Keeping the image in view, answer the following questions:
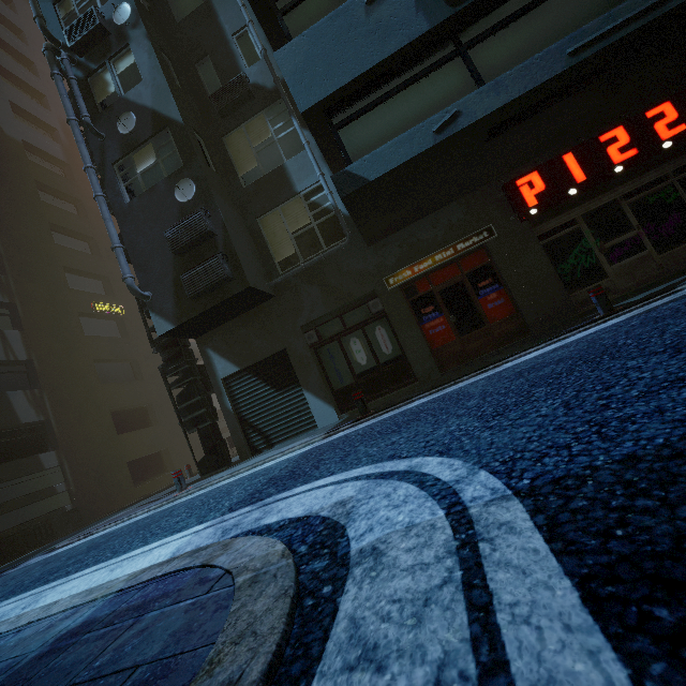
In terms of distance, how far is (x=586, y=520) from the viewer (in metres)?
1.02

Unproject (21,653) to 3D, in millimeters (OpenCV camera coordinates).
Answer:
(-1899, 1836, 2029)

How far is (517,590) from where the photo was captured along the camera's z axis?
0.87 m

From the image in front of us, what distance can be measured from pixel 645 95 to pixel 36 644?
12.8m

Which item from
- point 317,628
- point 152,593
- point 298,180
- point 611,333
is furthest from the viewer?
point 298,180

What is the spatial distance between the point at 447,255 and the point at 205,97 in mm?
9288

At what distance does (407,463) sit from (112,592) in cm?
228

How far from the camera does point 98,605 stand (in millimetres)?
2324

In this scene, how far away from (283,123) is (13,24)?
3181 cm

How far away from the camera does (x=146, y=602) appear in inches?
77.1

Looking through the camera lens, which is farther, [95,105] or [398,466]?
[95,105]

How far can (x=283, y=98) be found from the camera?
32.2ft

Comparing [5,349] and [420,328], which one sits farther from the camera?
[5,349]

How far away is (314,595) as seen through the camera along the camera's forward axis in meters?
1.32

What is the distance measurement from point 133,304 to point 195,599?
86.9 ft

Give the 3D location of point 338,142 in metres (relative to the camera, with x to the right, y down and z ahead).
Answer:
(-0.10, -4.04, 6.89)

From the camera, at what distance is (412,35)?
6.34 metres

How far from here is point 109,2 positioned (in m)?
10.1

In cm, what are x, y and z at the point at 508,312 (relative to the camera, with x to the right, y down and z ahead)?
(419, -77, 867)

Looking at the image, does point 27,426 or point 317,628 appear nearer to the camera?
point 317,628

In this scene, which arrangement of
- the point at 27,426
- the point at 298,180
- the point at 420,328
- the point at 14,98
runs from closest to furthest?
1. the point at 420,328
2. the point at 298,180
3. the point at 27,426
4. the point at 14,98

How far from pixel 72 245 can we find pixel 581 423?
28426 mm

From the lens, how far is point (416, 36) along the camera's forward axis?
631 cm
